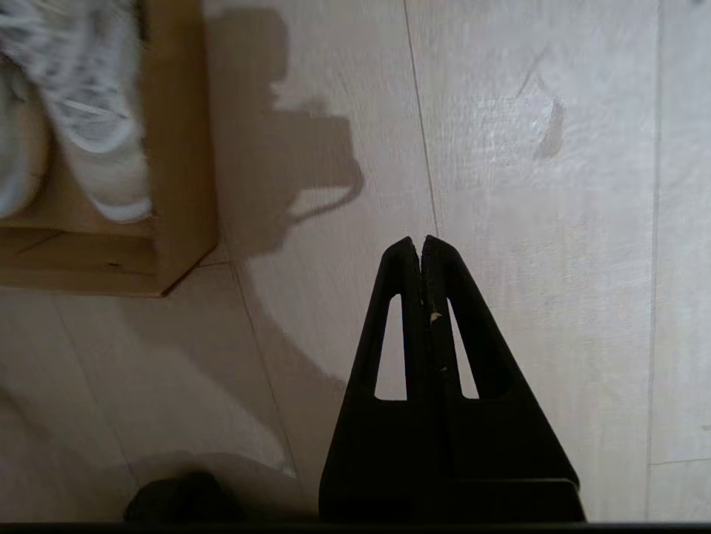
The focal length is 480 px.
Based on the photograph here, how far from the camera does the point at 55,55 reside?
359 millimetres

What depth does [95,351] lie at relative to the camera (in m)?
0.546

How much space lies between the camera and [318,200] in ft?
1.513

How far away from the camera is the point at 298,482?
59.0 centimetres

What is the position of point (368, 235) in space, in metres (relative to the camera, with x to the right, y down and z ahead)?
(0.013, -0.031, 0.469)

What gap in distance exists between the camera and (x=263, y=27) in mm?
411

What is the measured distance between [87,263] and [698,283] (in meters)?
0.571

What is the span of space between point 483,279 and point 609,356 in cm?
16.6

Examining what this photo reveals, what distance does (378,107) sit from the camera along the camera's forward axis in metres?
0.425

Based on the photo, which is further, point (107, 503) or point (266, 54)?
point (107, 503)

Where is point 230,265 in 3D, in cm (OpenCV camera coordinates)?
(-12.7, -0.1, 49.4)

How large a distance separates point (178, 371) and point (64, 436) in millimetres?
187

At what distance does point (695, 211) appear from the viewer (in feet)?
1.414

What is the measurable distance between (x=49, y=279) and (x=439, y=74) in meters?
0.365

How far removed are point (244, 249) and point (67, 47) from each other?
0.216m

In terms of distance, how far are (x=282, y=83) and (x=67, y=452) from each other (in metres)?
0.520

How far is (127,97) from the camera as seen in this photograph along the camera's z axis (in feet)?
1.265

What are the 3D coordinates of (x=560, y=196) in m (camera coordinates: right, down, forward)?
(0.192, -0.065, 0.437)

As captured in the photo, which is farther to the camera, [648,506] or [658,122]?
[648,506]

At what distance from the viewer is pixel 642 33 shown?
15.08 inches

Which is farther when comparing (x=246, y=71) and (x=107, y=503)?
(x=107, y=503)
